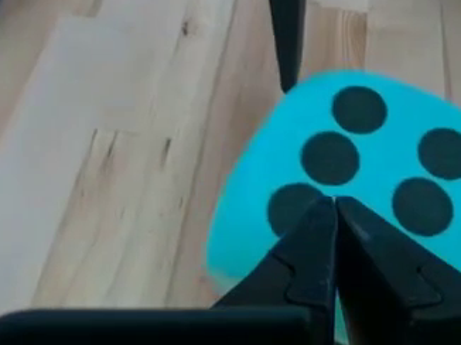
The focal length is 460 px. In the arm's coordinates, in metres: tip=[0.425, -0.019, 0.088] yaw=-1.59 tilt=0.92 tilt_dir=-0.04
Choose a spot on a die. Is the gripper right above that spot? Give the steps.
Die: pixel (361, 139)
Going straight down, the gripper lands at: (318, 307)
Offset right in the image ≈ 0.009 m
Offset up in the image ≈ 0.029 m
Image right, in the arm's axes = (cos(yaw), sin(yaw)) = (cos(-1.59), sin(-1.59)) = (-0.019, -1.000)
Image up, in the arm's axes = (-sin(yaw), cos(yaw)) = (1.000, -0.019)
Move = offset right * image right + offset up * image up = 0.009 * (-0.019, -1.000) + 0.029 * (1.000, -0.019) = (0.029, -0.010) m
New position = tip + move = (0.425, -0.019) + (0.029, -0.010) = (0.454, -0.029) m
Distance to move = sqrt(0.029^2 + (-0.010)^2) = 0.031 m
Lined up (within 0.02 m)? 0.031 >= 0.02, so no
